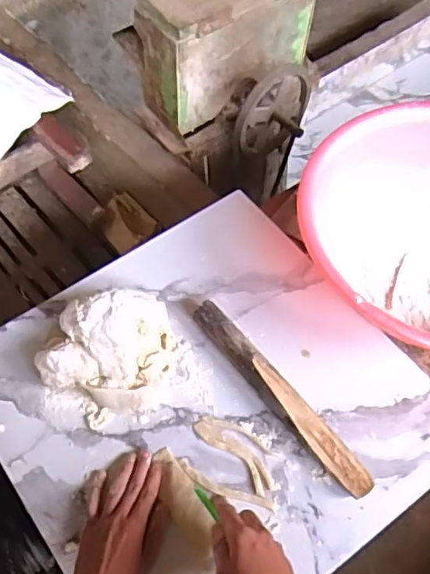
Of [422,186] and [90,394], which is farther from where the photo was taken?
[422,186]

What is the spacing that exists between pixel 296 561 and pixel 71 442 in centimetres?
29.4

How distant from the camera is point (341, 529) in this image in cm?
61.6

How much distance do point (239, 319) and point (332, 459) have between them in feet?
0.734

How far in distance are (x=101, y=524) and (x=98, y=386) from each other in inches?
6.38

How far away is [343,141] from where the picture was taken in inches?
32.36

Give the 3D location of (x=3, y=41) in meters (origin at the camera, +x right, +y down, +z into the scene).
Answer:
(-0.513, -0.591, 1.412)

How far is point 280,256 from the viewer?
82.0 centimetres

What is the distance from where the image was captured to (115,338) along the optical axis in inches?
26.38

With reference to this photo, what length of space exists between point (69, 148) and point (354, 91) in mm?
1406

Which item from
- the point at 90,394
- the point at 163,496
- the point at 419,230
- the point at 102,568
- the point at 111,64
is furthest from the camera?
the point at 111,64

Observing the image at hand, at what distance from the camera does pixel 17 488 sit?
62.8cm

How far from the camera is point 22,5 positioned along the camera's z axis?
1538 mm

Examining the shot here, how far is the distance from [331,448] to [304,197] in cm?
31.7

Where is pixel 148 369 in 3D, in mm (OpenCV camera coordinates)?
(-83, 102, 687)

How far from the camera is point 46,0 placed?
5.210ft

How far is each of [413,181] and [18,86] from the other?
30.83 inches

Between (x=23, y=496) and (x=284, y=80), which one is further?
(x=284, y=80)

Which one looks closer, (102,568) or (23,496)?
(102,568)

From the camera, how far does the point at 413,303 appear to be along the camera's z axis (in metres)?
0.784

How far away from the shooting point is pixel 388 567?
4.317 ft

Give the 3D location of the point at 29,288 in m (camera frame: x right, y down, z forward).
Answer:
(-0.406, 0.005, 1.223)

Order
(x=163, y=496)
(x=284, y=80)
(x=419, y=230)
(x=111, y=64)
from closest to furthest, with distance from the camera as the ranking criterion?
(x=163, y=496), (x=419, y=230), (x=284, y=80), (x=111, y=64)
